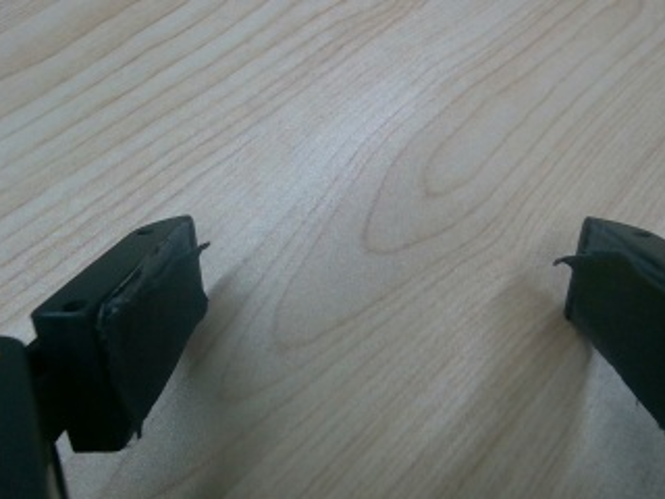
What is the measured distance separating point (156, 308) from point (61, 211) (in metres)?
0.056

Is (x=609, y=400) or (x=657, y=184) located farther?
(x=657, y=184)

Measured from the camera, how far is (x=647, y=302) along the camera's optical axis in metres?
0.070

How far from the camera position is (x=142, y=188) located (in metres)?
0.114

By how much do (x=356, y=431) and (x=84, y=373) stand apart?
2.04 inches

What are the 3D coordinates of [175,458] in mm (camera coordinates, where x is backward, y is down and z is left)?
(-90, 41, 31)

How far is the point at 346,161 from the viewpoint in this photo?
0.116 m

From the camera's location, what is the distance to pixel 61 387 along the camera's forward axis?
65mm

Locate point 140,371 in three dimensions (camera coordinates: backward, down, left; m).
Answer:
(-0.070, 0.019, 0.030)

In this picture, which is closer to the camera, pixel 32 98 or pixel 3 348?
pixel 3 348

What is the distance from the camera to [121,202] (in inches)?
4.44

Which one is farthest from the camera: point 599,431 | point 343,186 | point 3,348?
point 343,186

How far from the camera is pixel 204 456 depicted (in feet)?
0.295

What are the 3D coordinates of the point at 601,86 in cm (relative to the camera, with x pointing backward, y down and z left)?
(-12.6, -4.7, -7.8)

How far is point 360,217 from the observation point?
10.9 centimetres

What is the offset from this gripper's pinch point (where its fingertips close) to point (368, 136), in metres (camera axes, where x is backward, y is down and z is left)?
(-0.007, -0.036, 0.005)

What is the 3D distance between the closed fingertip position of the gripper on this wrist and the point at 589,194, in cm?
5.5

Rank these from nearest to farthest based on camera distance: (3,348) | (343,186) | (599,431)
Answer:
(3,348)
(599,431)
(343,186)

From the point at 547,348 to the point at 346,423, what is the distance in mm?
47

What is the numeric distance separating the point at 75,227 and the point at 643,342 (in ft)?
0.398

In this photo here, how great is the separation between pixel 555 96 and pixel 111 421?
0.430 ft

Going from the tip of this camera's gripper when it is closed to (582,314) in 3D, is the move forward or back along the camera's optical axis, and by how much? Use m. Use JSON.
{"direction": "back", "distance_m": 0.019}

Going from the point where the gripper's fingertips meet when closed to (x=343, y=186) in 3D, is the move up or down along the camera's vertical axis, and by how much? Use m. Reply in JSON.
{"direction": "up", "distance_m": 0.022}

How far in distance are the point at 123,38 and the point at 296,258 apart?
0.090 meters

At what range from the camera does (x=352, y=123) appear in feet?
0.396

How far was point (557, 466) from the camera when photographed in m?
0.088

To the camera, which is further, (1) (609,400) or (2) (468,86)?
(2) (468,86)
